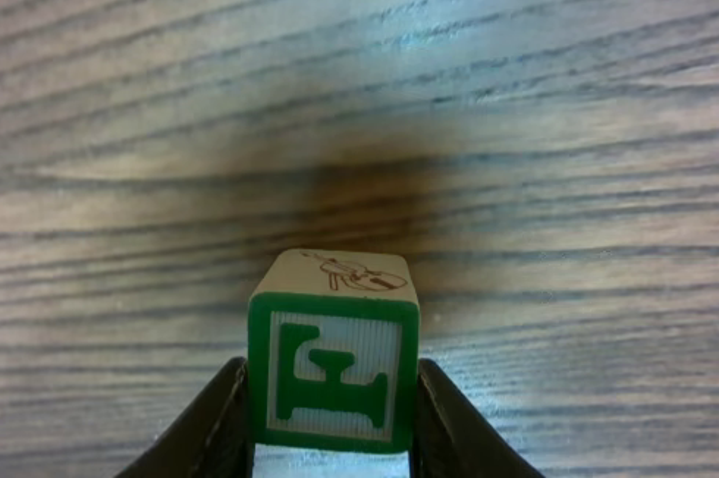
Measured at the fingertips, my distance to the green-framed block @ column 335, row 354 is 17 mm.
